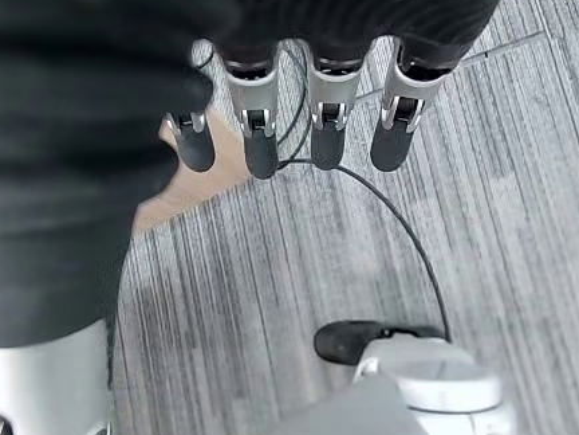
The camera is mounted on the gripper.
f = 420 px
Input: Quick one: depth of the spot at 421,192 (cm)?
Output: Maybe 63.6 cm.
Input: Distance, the spot at 520,59 to the spot at 347,219 (cm)?
Output: About 31.3 cm.
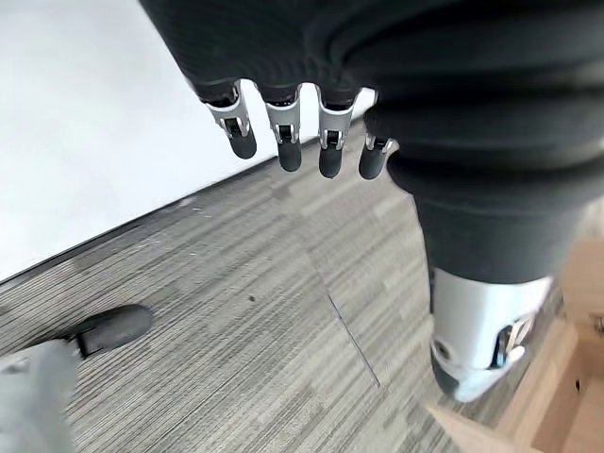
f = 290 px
Input: Quick one: depth of the spot at 239,64 (cm)?
Output: Maybe 7.6 cm.
Input: Distance, the spot at 239,64 to the spot at 26,75 (cm)?
Output: About 24.5 cm.
